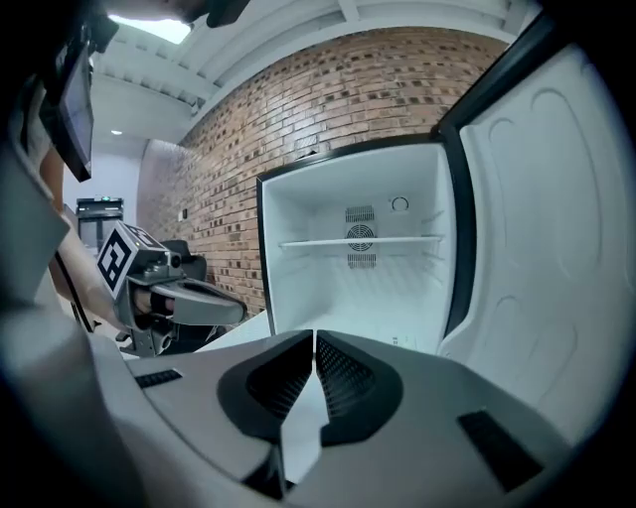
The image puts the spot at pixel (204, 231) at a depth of one hundred four centimetres.
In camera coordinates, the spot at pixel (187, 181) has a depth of one hundred twelve centimetres.
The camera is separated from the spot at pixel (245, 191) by seventy-nine centimetres.
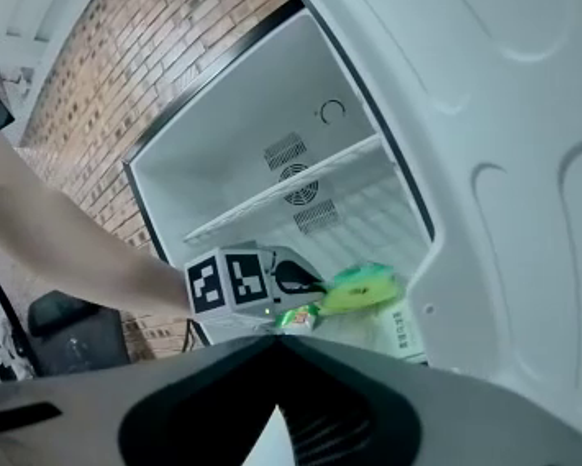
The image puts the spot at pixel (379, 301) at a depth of thirty-seven centimetres.
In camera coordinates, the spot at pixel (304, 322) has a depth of forty-three centimetres.
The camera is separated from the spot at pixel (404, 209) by forty-two centimetres.
